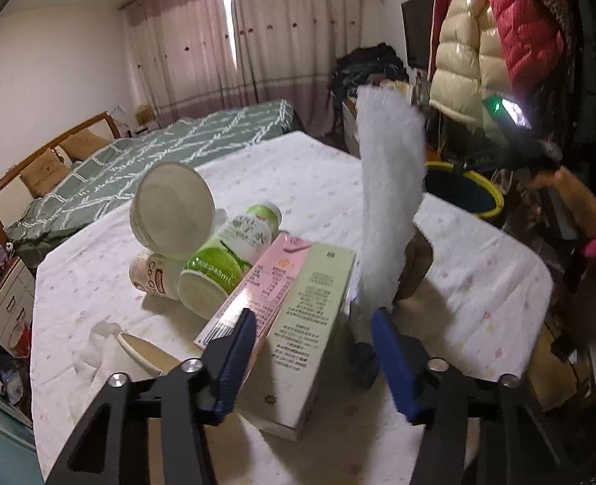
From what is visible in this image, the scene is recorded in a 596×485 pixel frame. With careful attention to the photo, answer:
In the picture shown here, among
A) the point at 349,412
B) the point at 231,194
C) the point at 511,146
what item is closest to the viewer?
the point at 349,412

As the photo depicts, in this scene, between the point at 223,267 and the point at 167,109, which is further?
the point at 167,109

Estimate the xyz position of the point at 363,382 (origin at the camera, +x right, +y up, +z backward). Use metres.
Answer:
(0.048, -0.104, -0.170)

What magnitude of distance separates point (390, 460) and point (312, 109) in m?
3.29

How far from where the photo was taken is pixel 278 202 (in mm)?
384

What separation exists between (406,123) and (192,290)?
197mm

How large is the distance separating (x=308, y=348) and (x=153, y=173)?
0.20 meters

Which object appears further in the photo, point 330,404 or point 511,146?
point 511,146

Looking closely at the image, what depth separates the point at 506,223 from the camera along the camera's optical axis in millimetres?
569

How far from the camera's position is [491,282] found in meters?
0.22

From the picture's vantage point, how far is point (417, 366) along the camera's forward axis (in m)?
0.07

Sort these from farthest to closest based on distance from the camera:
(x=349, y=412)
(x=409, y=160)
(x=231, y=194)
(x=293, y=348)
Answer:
(x=231, y=194) → (x=349, y=412) → (x=293, y=348) → (x=409, y=160)

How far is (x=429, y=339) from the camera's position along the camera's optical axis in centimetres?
18.8

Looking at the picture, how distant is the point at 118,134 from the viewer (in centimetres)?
243.4

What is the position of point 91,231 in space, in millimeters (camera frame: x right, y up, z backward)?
(-388, 25, -377)

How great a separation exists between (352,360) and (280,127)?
1.40m

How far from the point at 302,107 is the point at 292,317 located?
3.22 metres

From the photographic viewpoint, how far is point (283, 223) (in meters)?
0.34

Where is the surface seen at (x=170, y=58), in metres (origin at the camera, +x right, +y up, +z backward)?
(-1.645, 2.346, -2.426)

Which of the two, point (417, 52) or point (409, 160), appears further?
point (417, 52)

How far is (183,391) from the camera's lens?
0.205ft

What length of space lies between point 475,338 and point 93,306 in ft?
1.42

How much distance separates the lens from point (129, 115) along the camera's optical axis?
2677mm
